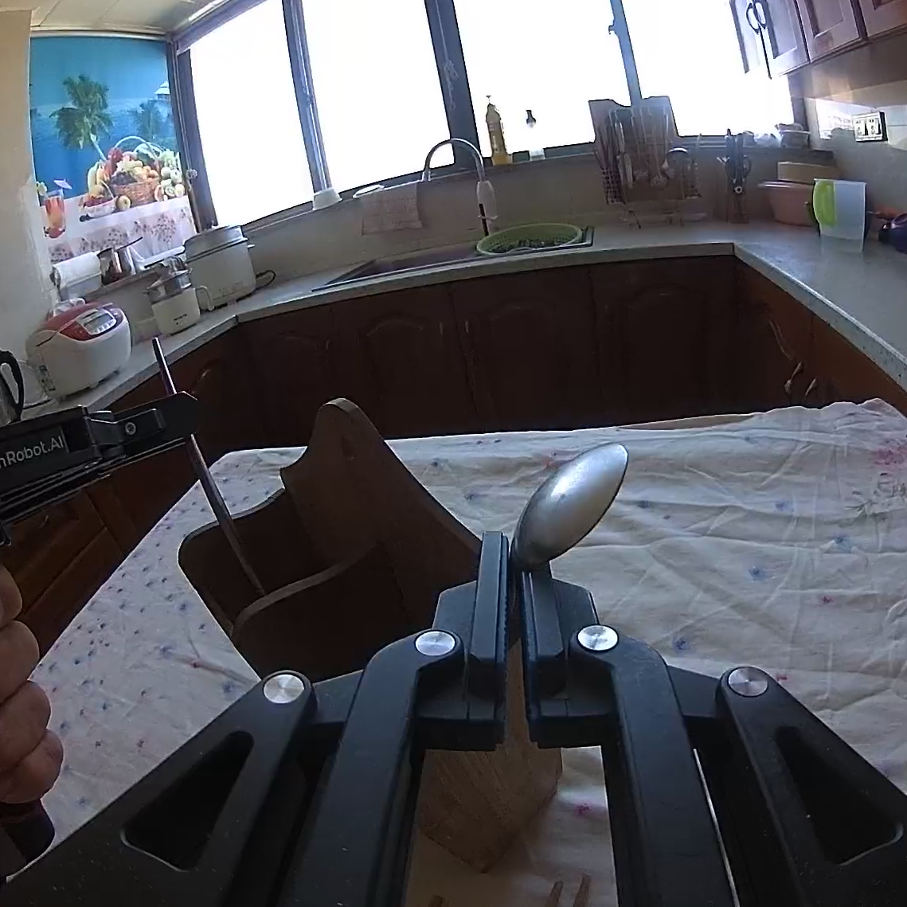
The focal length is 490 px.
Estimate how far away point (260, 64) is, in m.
1.57
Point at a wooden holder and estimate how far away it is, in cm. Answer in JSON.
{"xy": [356, 553], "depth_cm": 16.2}
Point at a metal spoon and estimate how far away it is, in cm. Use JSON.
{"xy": [576, 495], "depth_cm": 11.1}
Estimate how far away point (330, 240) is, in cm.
174.9
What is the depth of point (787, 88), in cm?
129.0
